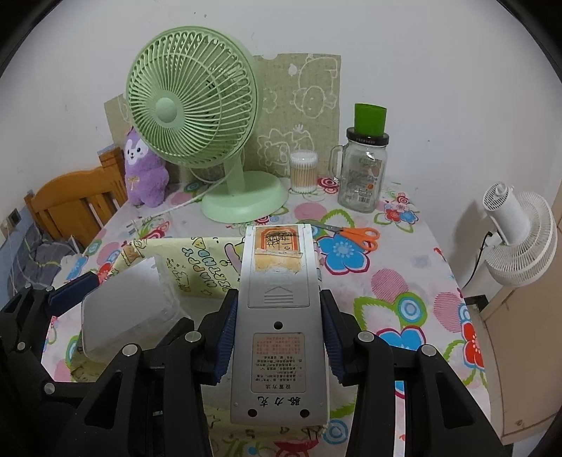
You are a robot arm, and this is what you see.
**Let me know the depth of the spot at pixel 196,243. Measure in mm. A rough figure will do. Format: JSON**
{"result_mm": 191}

**Could you figure out which of the spot at pixel 292,345 and the spot at pixel 256,68 is farther away? Format: JSON**
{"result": "spot at pixel 256,68"}

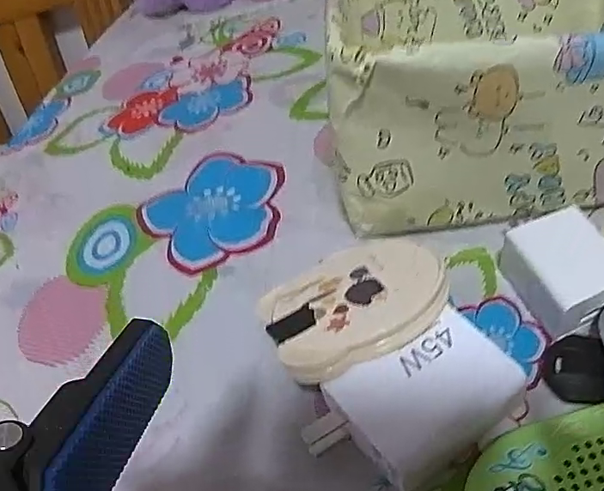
**Let me know the depth of the spot at pixel 393,259. Measure in mm. A rough figure will do. Format: JSON**
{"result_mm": 217}

**Could you figure out which of the spot at pixel 207,232 and the spot at pixel 45,5 is farther away? Format: JSON**
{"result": "spot at pixel 45,5"}

